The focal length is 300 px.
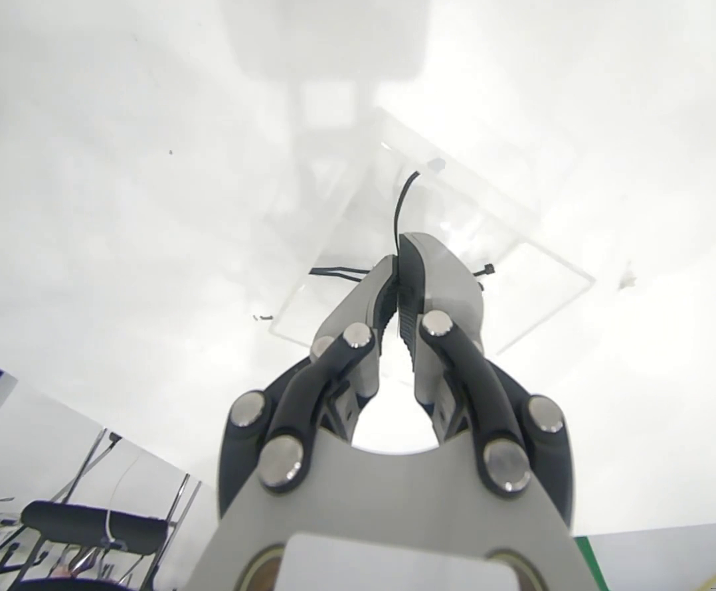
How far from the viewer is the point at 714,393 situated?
0.194 m

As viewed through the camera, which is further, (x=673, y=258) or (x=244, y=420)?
(x=673, y=258)

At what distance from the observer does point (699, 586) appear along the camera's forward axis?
3.015 meters

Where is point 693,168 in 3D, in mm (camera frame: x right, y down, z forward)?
(142, -53, 101)

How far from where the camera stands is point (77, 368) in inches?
9.81

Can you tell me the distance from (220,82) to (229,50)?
0.46 inches

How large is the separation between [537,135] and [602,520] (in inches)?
19.92

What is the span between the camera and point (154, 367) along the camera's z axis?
0.243 m

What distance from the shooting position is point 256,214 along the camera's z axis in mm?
145

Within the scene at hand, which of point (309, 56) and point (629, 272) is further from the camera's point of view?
point (629, 272)

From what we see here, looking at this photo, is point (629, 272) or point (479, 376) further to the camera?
point (629, 272)

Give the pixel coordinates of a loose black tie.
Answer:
(337, 270)

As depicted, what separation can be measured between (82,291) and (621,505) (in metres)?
0.544

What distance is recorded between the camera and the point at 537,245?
0.445 feet

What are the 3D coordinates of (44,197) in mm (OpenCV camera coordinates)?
(-144, -48, 153)

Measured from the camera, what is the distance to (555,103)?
94mm

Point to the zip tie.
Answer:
(399,206)

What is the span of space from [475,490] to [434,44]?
0.127 m

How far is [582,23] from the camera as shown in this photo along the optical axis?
78 millimetres

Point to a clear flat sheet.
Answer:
(530, 257)
